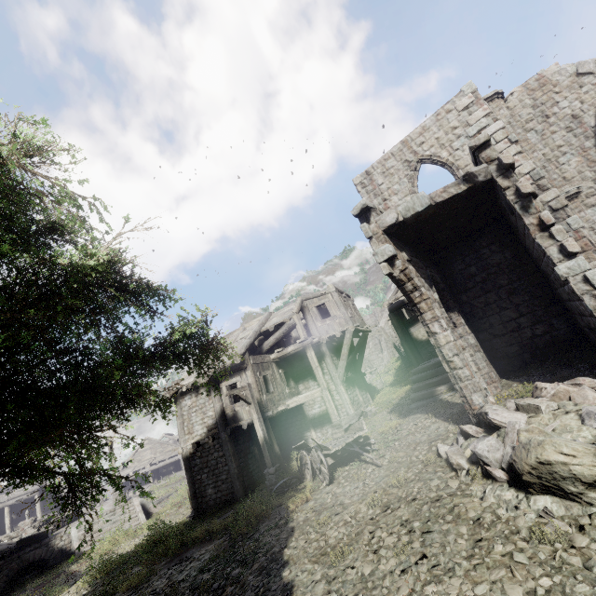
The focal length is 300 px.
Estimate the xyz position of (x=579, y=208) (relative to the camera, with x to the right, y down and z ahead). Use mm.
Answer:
(9704, -3096, 10266)

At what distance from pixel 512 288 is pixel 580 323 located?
2.68 metres

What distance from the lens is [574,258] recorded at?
653 centimetres

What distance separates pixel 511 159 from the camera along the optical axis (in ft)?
23.3

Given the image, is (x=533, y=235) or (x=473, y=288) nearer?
(x=533, y=235)

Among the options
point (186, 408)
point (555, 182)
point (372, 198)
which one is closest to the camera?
point (555, 182)

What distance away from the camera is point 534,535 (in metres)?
3.78

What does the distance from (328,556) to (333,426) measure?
694 centimetres

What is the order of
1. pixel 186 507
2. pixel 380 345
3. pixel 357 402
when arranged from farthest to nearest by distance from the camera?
pixel 380 345 → pixel 186 507 → pixel 357 402

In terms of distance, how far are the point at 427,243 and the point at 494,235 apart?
2.99 meters

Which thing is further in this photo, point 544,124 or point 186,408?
point 186,408

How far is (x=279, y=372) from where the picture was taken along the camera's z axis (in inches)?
692

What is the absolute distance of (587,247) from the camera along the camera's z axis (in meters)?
9.95

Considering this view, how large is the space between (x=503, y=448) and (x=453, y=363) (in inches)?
103

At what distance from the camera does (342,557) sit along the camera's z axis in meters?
5.29

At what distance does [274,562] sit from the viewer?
654 cm

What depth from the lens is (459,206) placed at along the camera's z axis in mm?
8719

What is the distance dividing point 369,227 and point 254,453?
1335 cm

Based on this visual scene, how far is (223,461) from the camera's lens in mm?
14406

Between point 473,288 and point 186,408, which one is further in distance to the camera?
point 186,408

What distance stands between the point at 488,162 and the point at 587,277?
3540mm

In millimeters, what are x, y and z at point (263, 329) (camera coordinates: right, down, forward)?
(-2042, 1824, 17422)

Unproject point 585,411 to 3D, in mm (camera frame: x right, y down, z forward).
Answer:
(4866, 1916, 5047)
